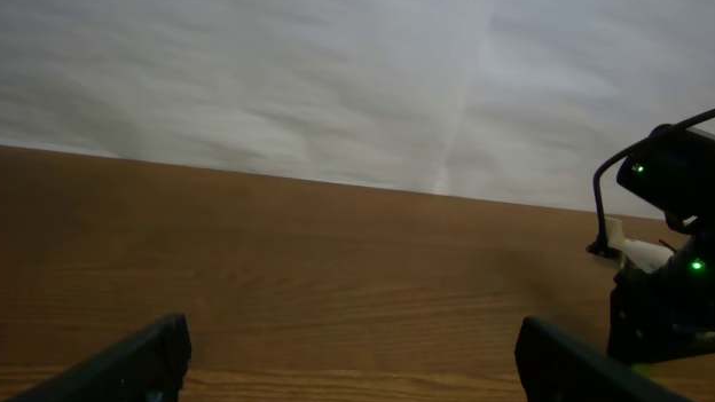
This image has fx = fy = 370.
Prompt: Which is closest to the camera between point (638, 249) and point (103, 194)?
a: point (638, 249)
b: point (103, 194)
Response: a

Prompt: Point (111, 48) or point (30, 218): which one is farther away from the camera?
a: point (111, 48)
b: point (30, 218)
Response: a

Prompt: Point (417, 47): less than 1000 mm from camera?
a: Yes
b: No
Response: a

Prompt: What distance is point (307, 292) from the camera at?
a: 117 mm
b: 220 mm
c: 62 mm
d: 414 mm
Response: d

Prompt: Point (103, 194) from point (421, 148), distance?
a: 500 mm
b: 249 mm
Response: a

